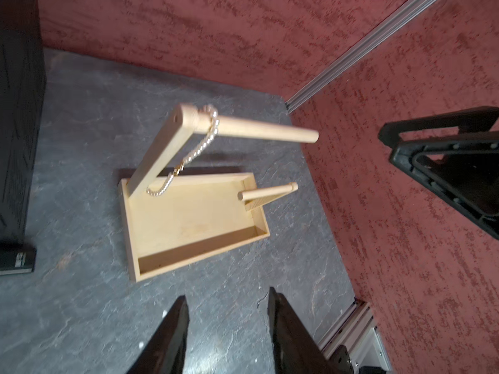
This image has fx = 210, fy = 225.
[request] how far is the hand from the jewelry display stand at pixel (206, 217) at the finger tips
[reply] approx. 14.2 inches
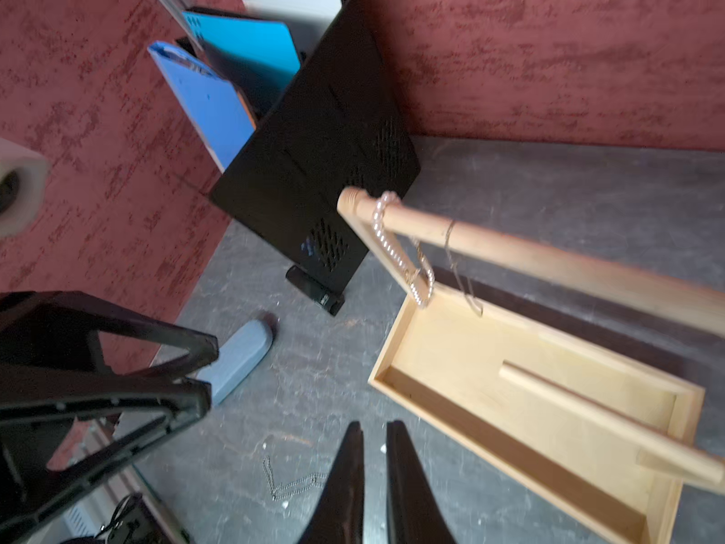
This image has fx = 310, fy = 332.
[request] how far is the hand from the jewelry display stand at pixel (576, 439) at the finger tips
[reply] approx. 13.3 inches
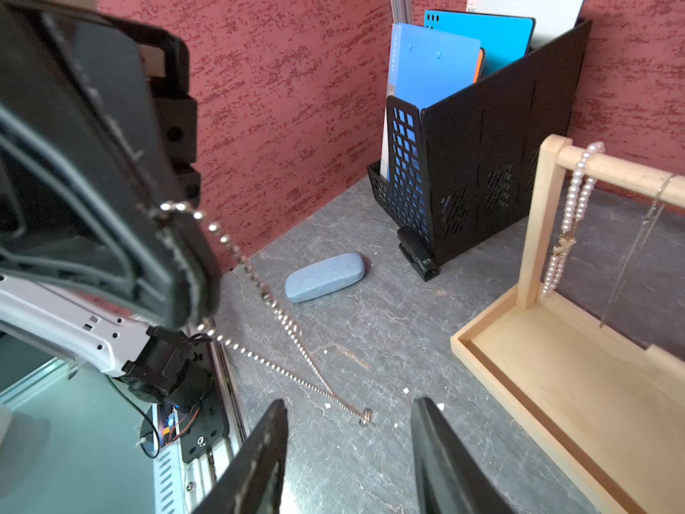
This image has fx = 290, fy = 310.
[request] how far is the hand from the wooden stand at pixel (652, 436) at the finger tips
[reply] approx. 15.7 inches
